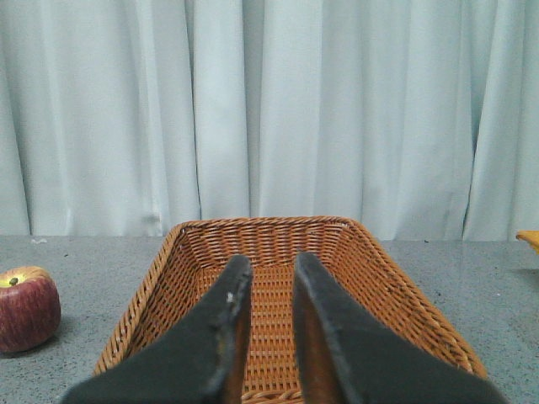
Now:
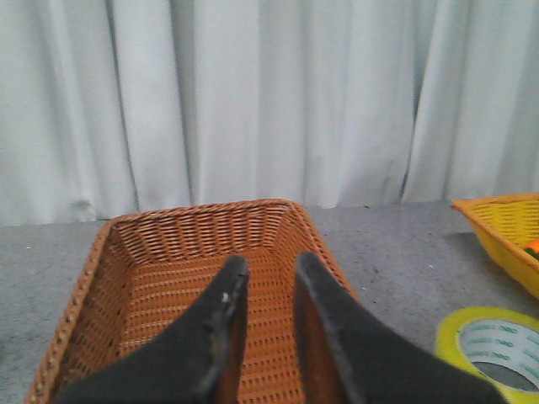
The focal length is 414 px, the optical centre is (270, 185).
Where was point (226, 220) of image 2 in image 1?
[285, 233]
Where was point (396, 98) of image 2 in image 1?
[457, 131]
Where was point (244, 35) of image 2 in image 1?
[312, 68]
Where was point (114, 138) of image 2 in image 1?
[188, 157]
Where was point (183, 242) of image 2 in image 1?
[244, 251]
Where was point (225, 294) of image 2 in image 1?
on the gripper
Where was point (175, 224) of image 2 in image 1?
[238, 233]
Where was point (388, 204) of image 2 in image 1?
[449, 240]
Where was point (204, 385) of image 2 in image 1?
on the gripper
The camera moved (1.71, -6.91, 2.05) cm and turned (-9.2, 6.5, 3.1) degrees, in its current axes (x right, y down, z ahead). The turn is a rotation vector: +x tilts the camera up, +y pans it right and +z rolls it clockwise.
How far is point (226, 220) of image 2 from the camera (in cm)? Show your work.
In image 1: (285, 233)
Lens distortion: small
Corrected for the turn = (285, 233) rotated by (9.2, -6.5, -3.1) degrees = (239, 167)
Parallax in y = 167 - 220 = -53 px
Pixels from centre = 167 - 185 = -18 px
Depth = (focal length × move down - pixels from centre × move ahead) / parallax = (414 × (-6.91) - (-18) × 2.05) / (-53) = (-2860.74 - (-36.9)) / (-53) = -2823.84 / (-53) = 53.3 cm
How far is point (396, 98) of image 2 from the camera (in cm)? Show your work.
In image 1: (457, 131)
Lens distortion: small
Corrected for the turn = (457, 131) rotated by (9.2, -6.5, -3.1) degrees = (404, 56)
Parallax in y = 56 - 98 = -42 px
Pixels from centre = 56 - 185 = -129 px
Depth = (focal length × move down - pixels from centre × move ahead) / parallax = (414 × (-6.91) - (-129) × 2.05) / (-42) = (-2860.74 - (-264.45)) / (-42) = -2596.29 / (-42) = 61.8 cm
